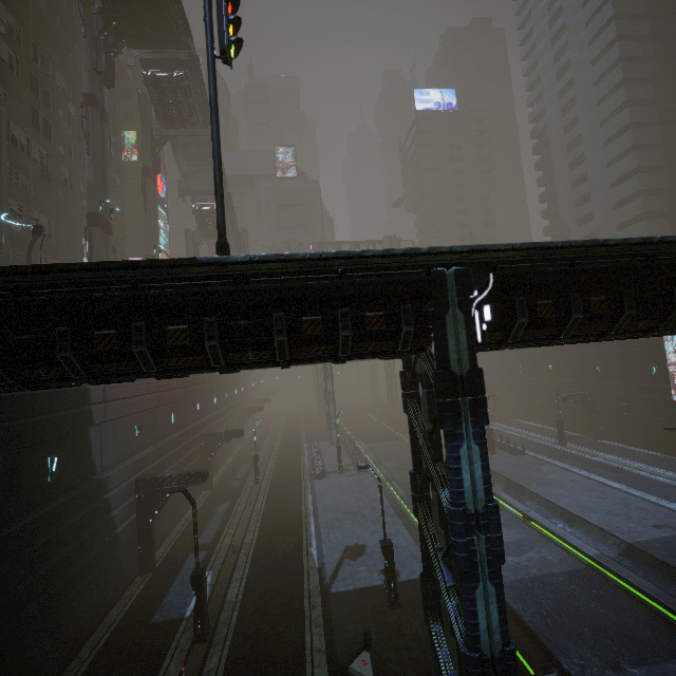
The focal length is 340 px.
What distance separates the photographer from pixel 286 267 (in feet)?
22.7

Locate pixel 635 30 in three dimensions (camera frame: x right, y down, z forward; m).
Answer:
(39.20, -40.59, 44.56)

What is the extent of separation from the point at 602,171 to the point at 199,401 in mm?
60169

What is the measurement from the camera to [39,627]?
11312 mm

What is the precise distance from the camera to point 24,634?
1048cm

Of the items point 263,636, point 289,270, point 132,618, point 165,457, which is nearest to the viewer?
point 289,270

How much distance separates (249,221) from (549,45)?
196 ft

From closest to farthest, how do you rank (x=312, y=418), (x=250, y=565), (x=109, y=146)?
(x=250, y=565), (x=109, y=146), (x=312, y=418)

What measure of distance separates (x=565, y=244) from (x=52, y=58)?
4564 cm

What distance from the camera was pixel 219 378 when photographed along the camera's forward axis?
3825 cm

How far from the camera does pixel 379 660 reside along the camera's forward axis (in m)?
11.4

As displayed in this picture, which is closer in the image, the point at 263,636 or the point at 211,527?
the point at 263,636

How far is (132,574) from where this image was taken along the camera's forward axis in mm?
17328

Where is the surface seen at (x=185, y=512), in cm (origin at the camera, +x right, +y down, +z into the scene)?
(-1136, 1301, 2516)

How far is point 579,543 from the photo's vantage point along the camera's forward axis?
17688mm

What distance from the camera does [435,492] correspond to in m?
9.97

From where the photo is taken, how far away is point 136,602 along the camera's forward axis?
15.5 meters

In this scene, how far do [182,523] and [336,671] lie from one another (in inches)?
645

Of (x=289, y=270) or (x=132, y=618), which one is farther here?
(x=132, y=618)

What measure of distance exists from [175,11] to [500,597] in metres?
40.1

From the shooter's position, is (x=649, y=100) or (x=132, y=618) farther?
(x=649, y=100)

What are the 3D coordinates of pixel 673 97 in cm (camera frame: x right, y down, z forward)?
(4434, -3177, 4469)

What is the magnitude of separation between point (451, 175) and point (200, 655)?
83078 millimetres
